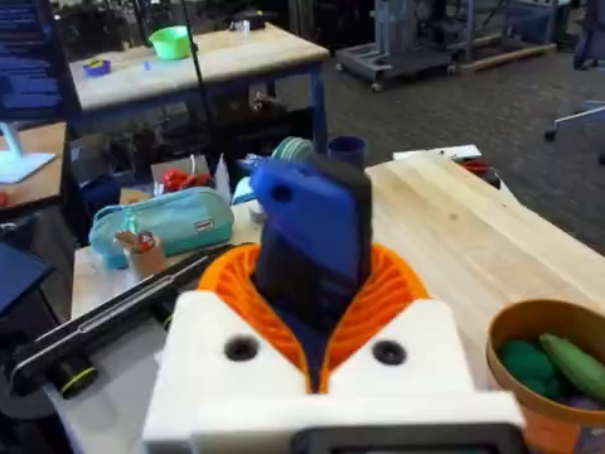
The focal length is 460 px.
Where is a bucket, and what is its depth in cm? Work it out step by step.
Pixel: (170, 38)
Edge pixels: (154, 46), (187, 40)
Size in the image = √((187 − 154)² + (46 − 40)²) = 34 px
Physical size ≈ 18.4 cm
Distance from the camera = focal length × physical size / size in the image = 460 × 18.4 / 34 = 248.9 cm
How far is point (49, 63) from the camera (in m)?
1.267
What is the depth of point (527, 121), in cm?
306.5
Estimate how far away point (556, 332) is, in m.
0.507
